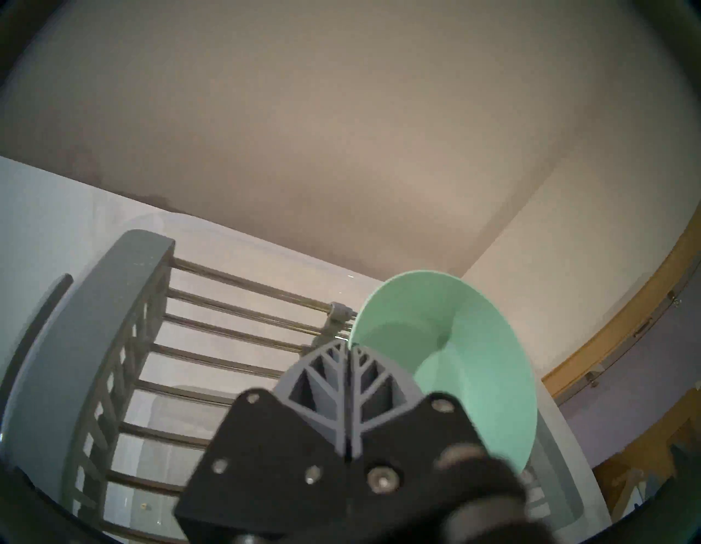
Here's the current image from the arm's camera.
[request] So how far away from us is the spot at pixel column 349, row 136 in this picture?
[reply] About 0.785 metres
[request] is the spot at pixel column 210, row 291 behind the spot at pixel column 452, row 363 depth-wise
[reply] Yes
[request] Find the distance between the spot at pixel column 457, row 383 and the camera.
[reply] About 0.196 metres
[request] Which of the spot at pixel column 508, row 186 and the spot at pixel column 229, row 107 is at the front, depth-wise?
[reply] The spot at pixel column 229, row 107
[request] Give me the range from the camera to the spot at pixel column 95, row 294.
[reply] About 0.122 metres
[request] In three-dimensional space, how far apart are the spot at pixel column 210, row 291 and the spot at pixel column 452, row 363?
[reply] About 0.418 metres
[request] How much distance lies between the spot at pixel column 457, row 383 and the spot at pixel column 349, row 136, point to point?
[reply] About 0.772 metres
